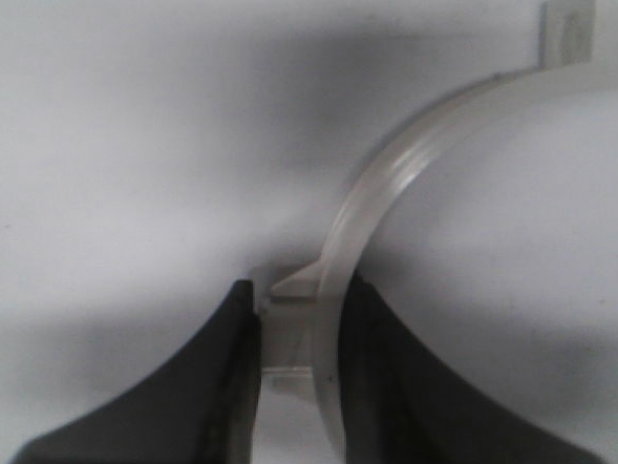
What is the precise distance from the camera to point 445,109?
0.120 metres

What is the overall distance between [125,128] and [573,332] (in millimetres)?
125

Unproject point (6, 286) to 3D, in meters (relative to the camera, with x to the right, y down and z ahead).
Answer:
(-0.074, 0.013, 0.128)

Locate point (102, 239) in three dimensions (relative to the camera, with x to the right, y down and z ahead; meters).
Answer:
(-0.051, 0.002, 0.126)

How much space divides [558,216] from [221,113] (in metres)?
0.088

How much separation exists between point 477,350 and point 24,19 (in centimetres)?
13.6

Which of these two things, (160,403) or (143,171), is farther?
(143,171)

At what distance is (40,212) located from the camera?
0.124 meters

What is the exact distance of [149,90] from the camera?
0.120 m

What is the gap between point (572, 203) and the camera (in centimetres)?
13.1

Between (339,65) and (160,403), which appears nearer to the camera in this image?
(160,403)

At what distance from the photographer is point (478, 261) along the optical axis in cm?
13.3

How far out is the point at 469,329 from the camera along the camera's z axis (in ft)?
0.447

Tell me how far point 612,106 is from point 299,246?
84 mm

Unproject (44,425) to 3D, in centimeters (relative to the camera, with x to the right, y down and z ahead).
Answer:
(-6.8, 4.9, 13.6)

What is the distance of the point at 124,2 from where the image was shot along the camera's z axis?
4.54 inches

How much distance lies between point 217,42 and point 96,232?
0.054 m

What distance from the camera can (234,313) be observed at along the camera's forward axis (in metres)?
0.106

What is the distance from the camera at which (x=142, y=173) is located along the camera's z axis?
0.406 feet

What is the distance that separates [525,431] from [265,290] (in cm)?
7.4

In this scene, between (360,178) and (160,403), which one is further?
(360,178)
